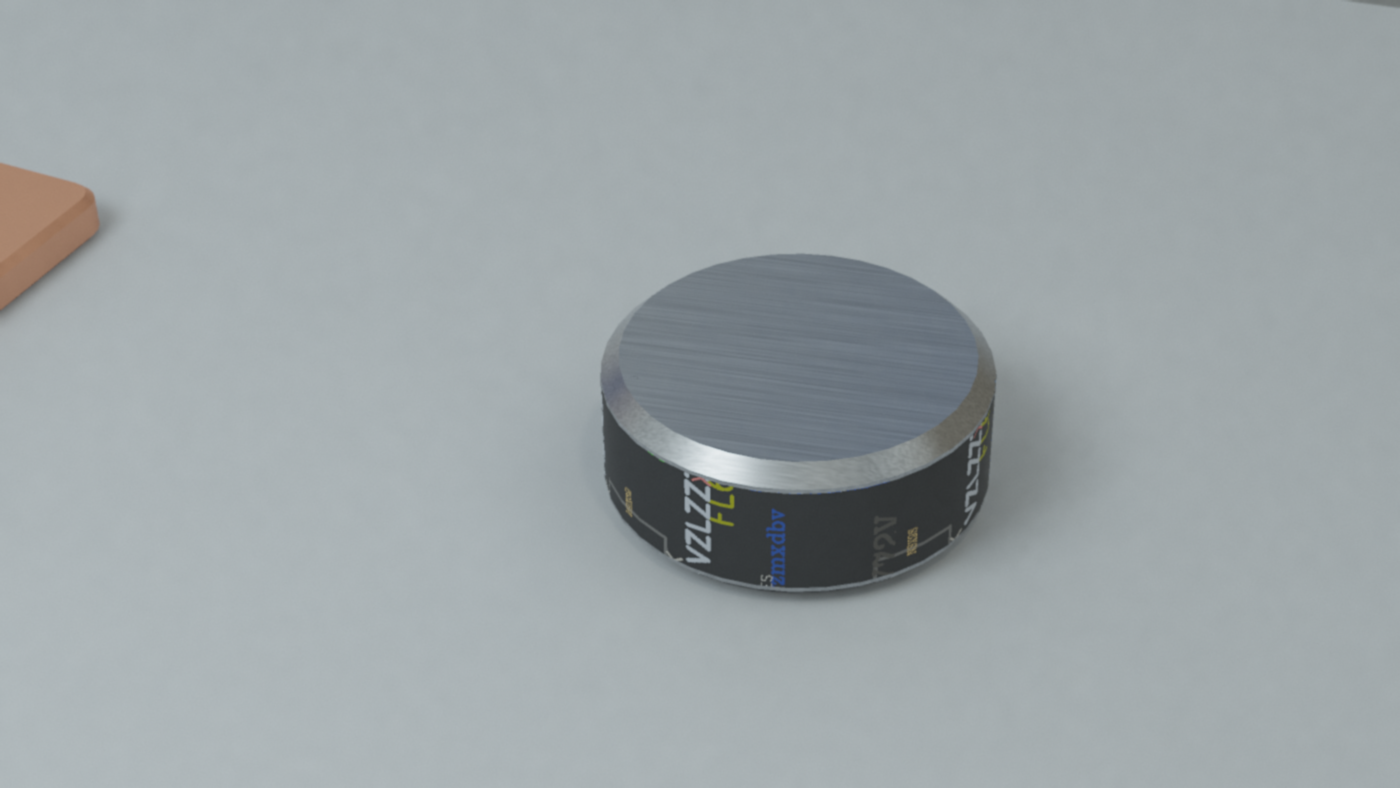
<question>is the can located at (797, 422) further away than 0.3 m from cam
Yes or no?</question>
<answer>yes</answer>
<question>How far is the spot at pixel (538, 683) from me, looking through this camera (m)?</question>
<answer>It's roughly 0.501 m from the lens.</answer>
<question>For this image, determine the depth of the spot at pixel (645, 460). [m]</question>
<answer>0.515 m or so.</answer>
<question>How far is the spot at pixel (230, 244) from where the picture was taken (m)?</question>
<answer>Estimated at 0.634 m.</answer>
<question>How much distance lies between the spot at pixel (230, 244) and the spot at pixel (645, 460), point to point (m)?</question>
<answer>Straight line: 0.169 m.</answer>
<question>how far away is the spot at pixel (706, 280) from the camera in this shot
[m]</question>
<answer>Roughly 0.555 m from the viewpoint.</answer>
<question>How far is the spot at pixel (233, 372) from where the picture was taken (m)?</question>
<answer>Roughly 0.589 m.</answer>
